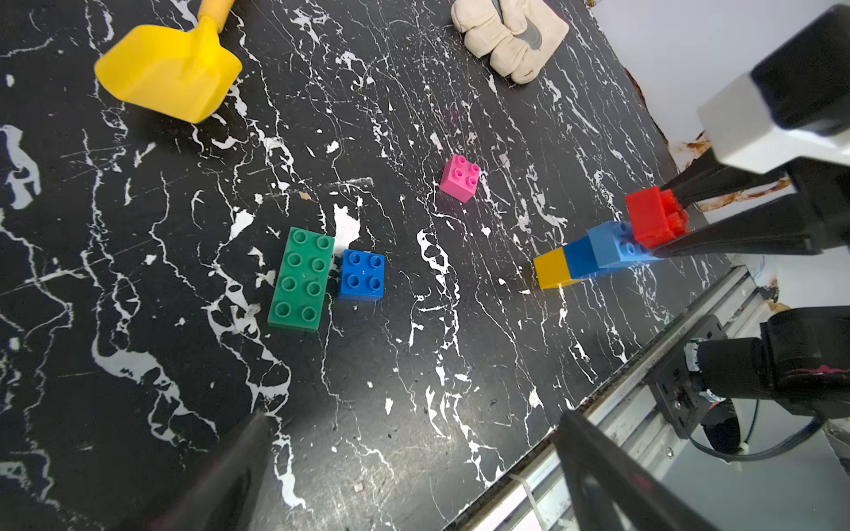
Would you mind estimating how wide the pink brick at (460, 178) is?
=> 3.5 centimeters
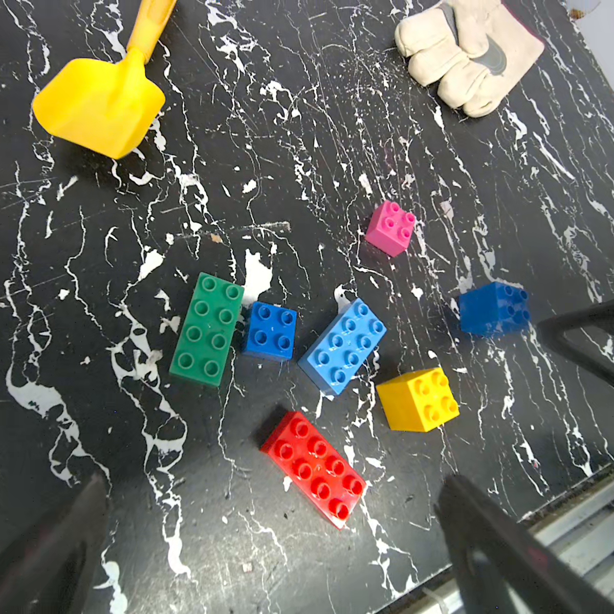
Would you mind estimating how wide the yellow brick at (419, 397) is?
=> 4.8 centimeters
